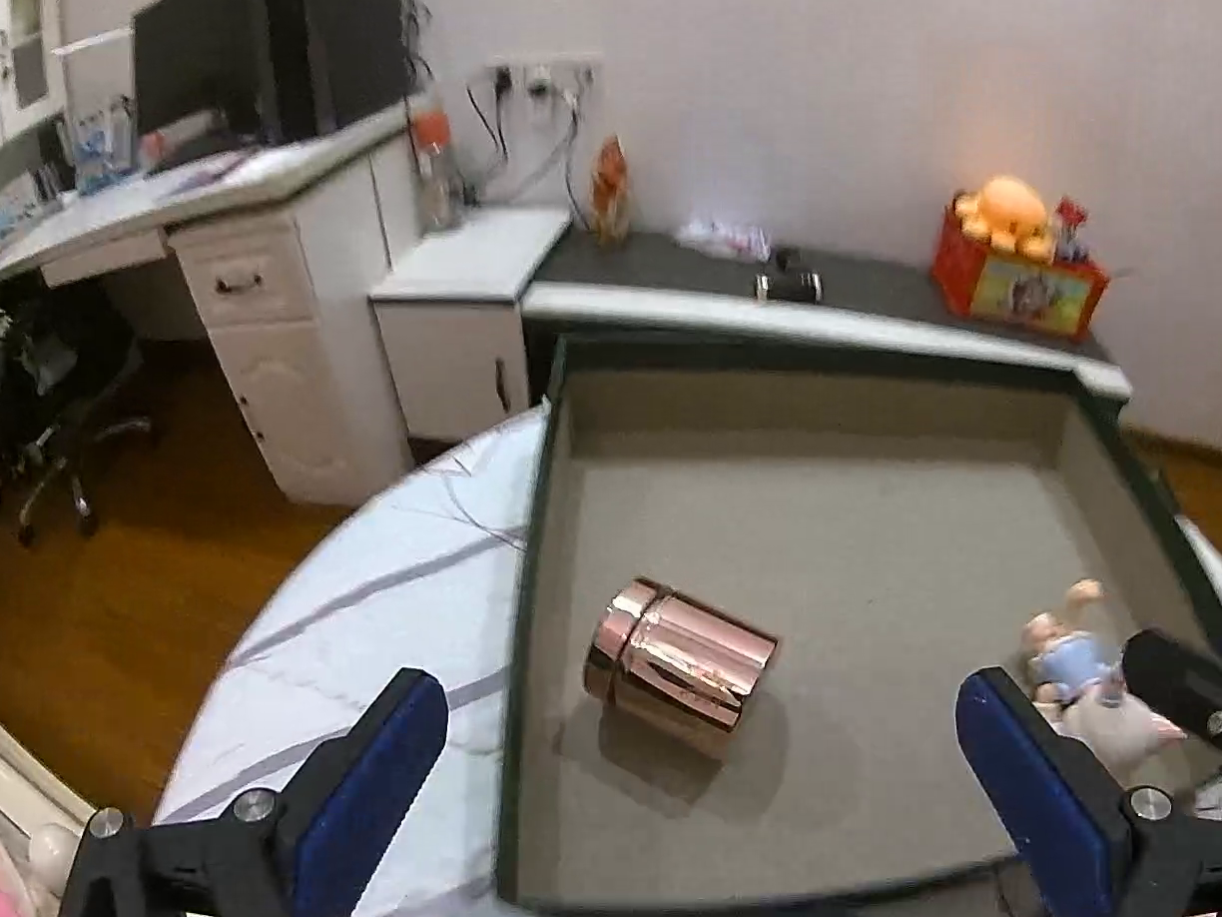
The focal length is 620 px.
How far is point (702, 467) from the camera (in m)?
0.297
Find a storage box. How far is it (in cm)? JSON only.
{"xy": [886, 511], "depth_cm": 28.6}
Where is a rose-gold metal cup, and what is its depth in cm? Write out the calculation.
Position in the image: (669, 660)
Edges: (599, 625), (747, 700)
Size in pixels = √((747 - 599)² + (700 - 625)²) = 166 px
True size ≈ 5.0 cm
Depth = focal length × true size / size in pixels = 620 × 5.0 / 166 = 18.7 cm
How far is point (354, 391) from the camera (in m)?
0.995
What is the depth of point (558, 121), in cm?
107.5
